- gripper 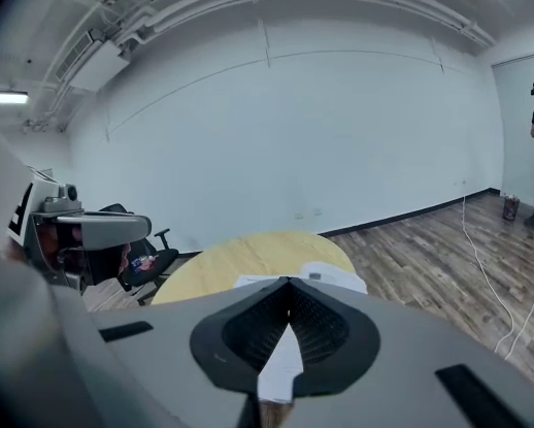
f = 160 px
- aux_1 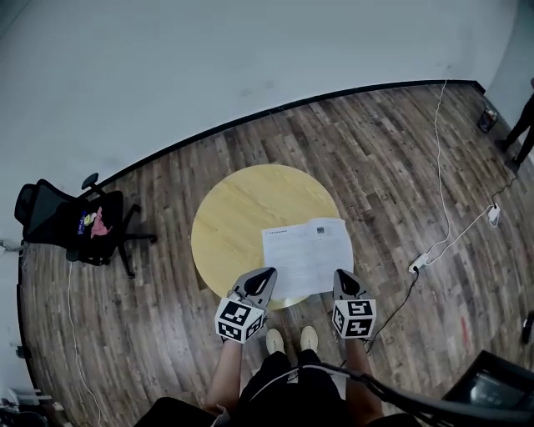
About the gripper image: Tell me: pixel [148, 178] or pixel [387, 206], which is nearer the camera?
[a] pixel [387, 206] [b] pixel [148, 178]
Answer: a
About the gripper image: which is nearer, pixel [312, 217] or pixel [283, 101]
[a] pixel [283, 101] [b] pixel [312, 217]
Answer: a
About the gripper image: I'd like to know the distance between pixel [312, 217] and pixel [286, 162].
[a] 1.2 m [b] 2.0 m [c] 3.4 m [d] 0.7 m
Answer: d
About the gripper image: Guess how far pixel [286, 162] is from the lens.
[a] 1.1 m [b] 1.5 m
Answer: b
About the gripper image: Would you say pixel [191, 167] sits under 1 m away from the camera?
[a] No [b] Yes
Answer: a
